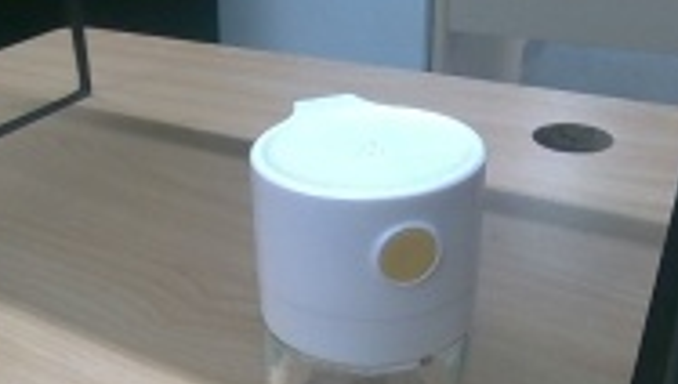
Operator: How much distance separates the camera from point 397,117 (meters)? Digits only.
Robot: 0.243
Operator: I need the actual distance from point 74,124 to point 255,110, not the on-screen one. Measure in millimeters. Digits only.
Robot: 155
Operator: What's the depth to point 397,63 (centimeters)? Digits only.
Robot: 200.4
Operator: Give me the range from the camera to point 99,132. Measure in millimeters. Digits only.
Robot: 637
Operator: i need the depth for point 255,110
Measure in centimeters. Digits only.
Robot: 68.4
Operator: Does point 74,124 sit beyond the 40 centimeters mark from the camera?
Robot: yes
